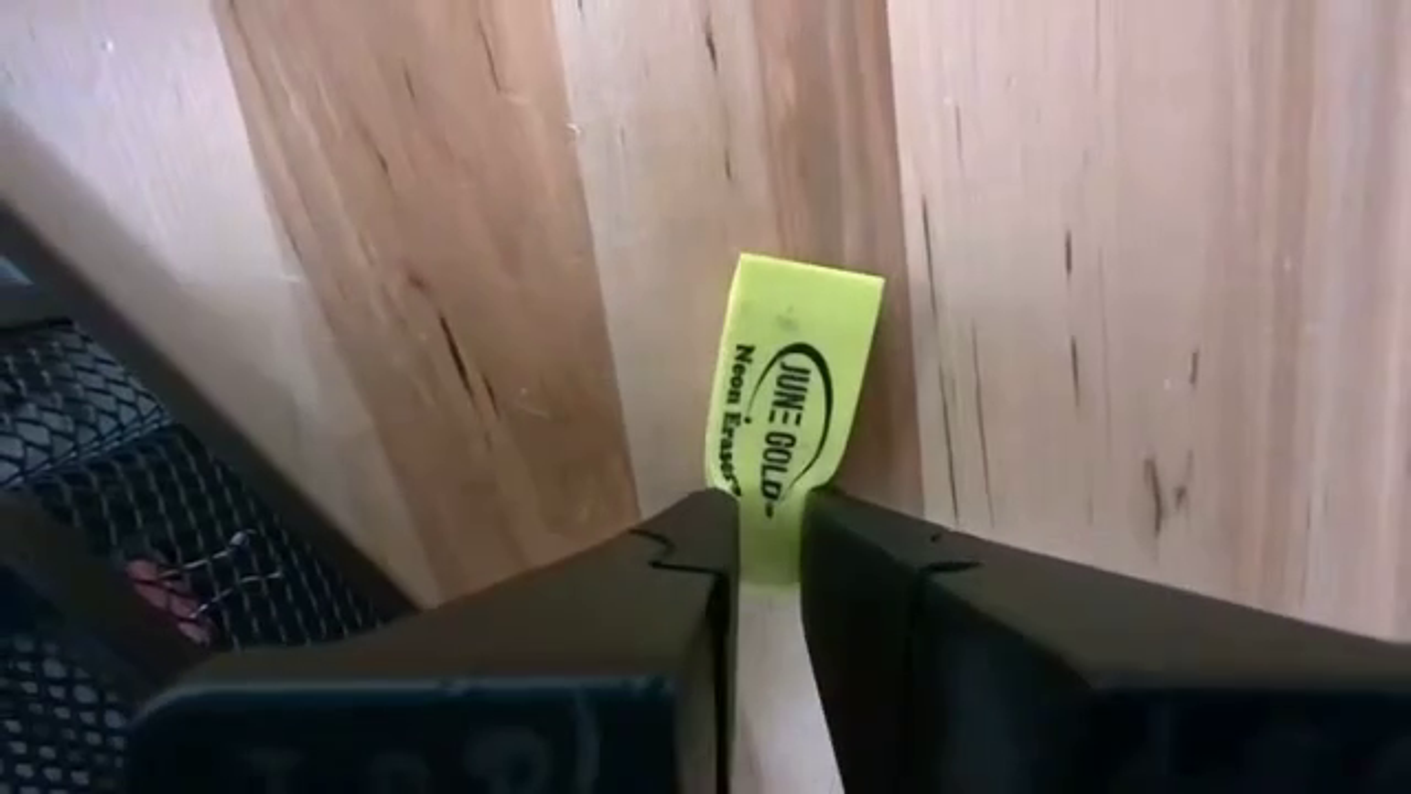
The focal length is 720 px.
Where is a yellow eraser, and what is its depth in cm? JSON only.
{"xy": [801, 318], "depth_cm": 9.4}
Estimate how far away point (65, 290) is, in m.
0.09
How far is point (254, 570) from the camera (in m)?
0.10
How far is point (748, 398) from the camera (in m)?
0.10
